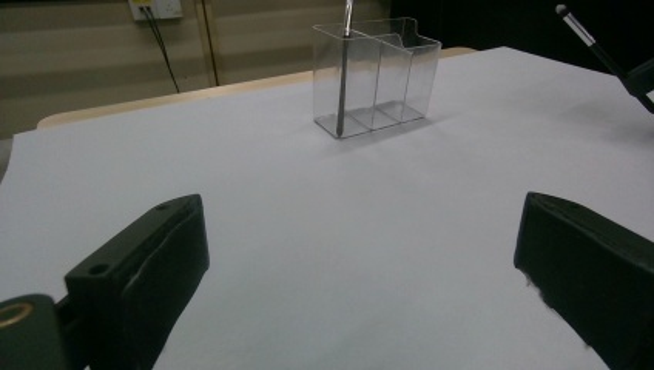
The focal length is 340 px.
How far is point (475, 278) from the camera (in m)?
0.21
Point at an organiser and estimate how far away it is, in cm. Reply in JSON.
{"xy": [386, 73], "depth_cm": 33.2}
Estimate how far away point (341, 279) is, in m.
0.21
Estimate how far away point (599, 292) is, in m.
0.07
